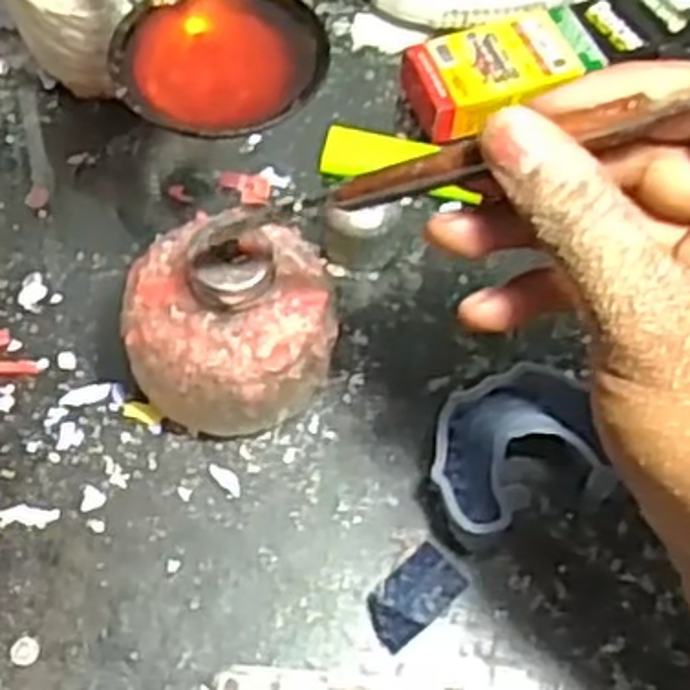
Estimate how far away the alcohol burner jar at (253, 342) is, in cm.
39.4
